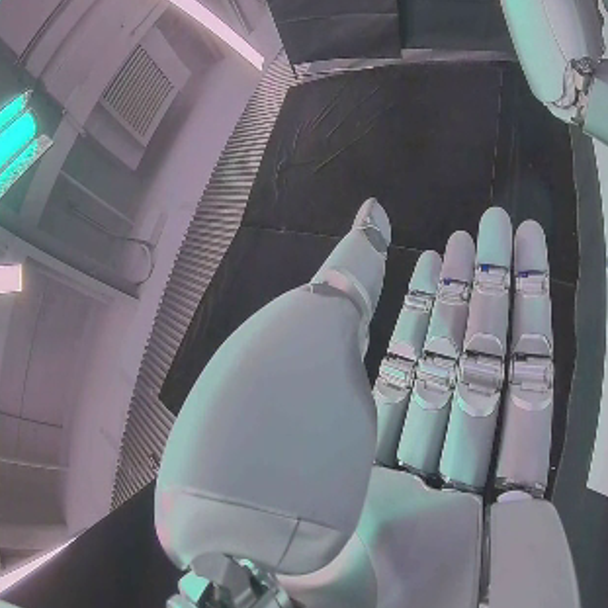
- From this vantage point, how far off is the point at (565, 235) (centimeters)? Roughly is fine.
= 49
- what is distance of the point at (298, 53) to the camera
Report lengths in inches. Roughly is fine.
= 47
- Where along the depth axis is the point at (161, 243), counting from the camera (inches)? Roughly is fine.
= 67
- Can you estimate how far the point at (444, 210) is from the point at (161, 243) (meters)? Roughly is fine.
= 1.73
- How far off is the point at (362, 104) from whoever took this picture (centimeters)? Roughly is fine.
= 102
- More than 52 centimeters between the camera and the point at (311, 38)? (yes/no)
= Yes
